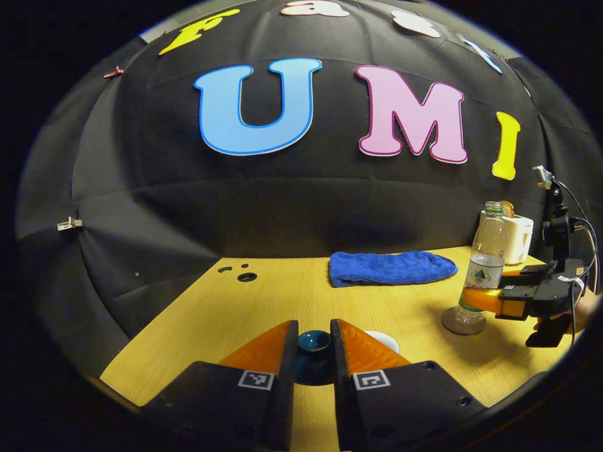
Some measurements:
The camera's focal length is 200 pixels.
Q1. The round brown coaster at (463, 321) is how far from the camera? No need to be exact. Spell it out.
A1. nine inches

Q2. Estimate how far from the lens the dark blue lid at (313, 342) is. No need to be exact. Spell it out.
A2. five inches

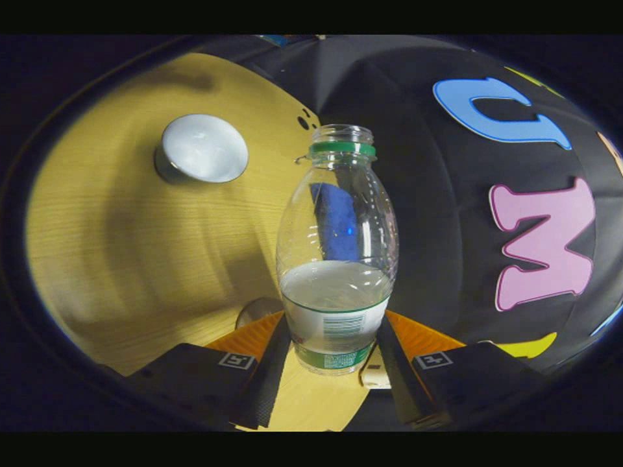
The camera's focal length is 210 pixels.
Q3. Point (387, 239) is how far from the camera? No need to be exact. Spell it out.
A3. four inches

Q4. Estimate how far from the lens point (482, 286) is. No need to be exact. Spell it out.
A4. fourteen inches

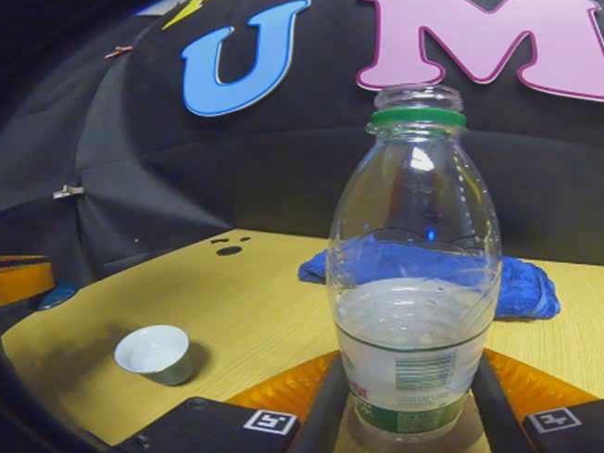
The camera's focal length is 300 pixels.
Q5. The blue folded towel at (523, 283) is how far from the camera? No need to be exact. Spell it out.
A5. ten inches

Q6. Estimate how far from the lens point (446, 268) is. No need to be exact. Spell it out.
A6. three inches

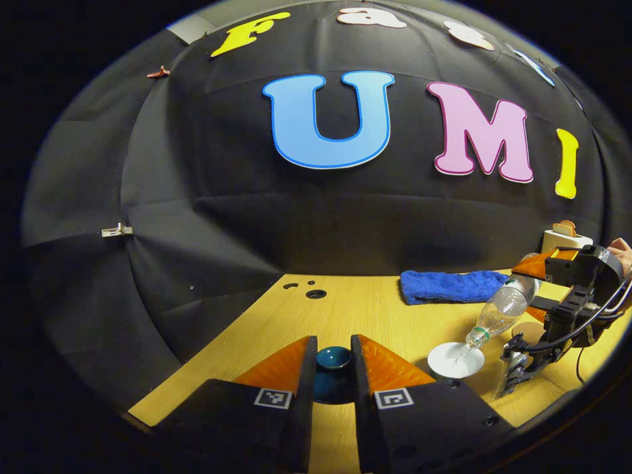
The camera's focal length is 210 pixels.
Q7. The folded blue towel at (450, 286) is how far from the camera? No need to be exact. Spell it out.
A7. eighteen inches

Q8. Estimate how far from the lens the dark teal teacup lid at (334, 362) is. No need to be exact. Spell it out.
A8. four inches

